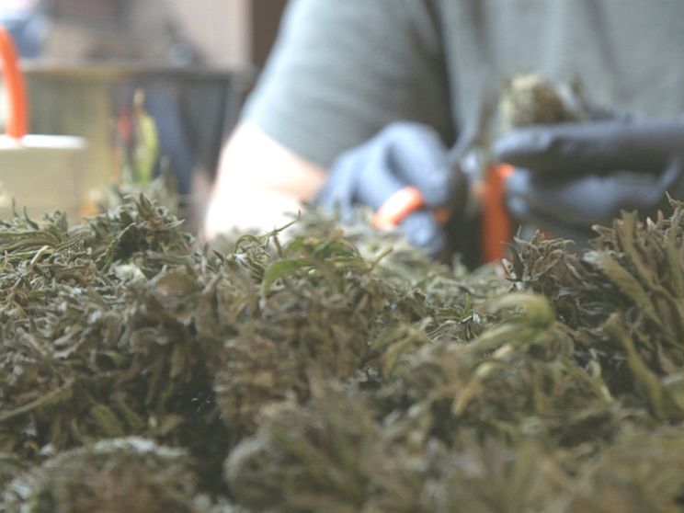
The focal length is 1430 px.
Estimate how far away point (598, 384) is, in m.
0.39
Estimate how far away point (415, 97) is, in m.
0.97
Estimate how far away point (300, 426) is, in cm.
36.7
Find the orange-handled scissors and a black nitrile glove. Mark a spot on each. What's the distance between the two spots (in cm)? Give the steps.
Orange-handled scissors: at (481, 191), depth ≈ 76.3 cm
Black nitrile glove: at (679, 168), depth ≈ 69.6 cm
Gap in the image plane ≈ 9.6 cm
Depth gap = 76.3 - 69.6 = 6.7 cm
Distance = sqrt(gap in the image plane^2 + depth gap^2) = sqrt(9.6^2 + 6.7^2) = 11.7 cm
